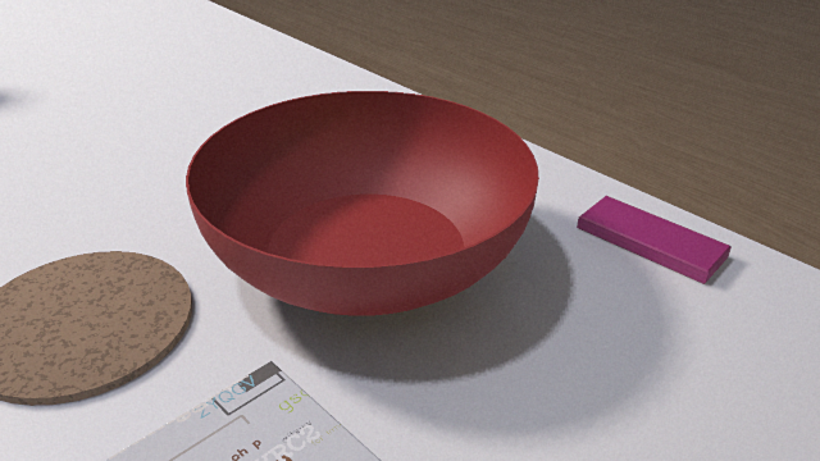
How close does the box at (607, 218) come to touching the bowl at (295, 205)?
0.045 m
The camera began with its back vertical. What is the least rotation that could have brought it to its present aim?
35°
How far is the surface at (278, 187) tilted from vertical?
47°
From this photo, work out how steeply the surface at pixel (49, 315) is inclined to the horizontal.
0°
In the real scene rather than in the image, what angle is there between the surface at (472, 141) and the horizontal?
73°
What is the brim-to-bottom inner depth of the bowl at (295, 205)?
0.045 m
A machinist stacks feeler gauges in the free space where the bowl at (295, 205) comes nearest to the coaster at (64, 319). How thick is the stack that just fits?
0.025 m
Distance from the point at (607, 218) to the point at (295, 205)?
0.157 m
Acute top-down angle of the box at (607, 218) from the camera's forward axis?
49°
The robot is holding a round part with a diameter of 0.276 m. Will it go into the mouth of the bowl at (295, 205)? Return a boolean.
false
